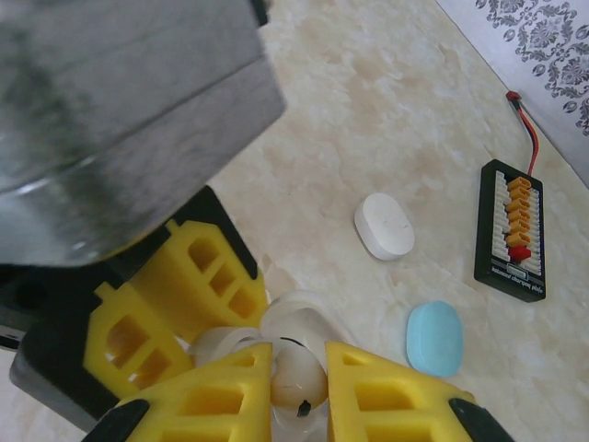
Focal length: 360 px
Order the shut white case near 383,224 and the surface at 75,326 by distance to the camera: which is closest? The surface at 75,326.
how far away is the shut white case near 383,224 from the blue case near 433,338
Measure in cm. Approx. 9.9 centimeters.
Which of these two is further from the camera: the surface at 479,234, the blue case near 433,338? The surface at 479,234.
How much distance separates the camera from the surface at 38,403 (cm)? Approx. 21.4 centimeters.
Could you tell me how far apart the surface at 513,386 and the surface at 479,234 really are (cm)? Approx. 14.2 centimeters.
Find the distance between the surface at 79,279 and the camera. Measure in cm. Approx. 8.2 centimeters.
